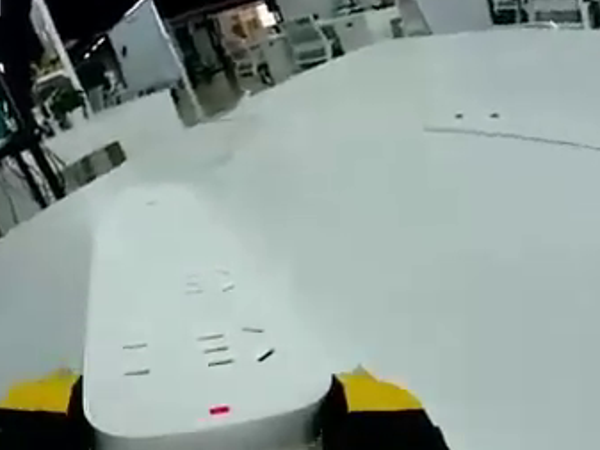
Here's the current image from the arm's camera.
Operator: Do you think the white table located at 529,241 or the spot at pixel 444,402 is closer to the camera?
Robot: the spot at pixel 444,402
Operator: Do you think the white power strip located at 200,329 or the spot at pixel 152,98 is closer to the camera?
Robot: the white power strip located at 200,329
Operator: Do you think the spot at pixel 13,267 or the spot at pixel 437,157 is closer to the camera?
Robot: the spot at pixel 437,157
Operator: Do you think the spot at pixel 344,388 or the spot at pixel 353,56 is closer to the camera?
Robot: the spot at pixel 344,388
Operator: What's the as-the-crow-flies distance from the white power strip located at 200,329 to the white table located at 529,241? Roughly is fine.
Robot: ~16 centimeters
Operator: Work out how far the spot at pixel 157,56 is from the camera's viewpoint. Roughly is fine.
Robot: ~216 centimeters
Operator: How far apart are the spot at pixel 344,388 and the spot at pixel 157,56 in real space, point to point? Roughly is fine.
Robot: ~255 centimeters
